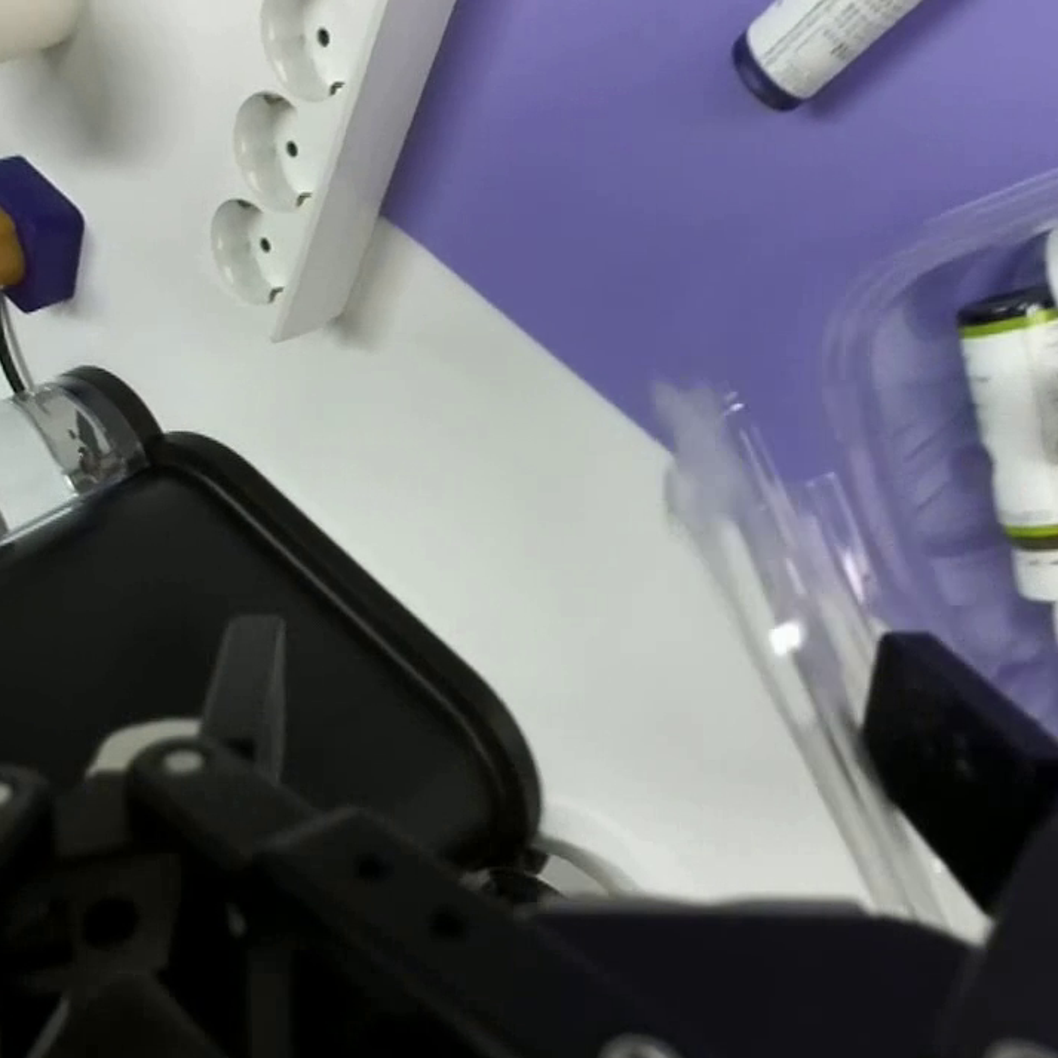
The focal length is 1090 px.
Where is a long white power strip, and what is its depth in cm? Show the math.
Location: (321, 123)
Edges: (235, 124), (389, 179)
Size in pixels = sqrt((389 - 235)^2 + (179 - 124)^2) = 164 px
Physical size ≈ 5.7 cm
Distance from the camera = focal length * physical size / size in pixels = 1090 * 5.7 / 164 = 37.9 cm
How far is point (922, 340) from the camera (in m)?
0.297
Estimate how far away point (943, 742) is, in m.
0.139
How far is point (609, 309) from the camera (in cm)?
36.3
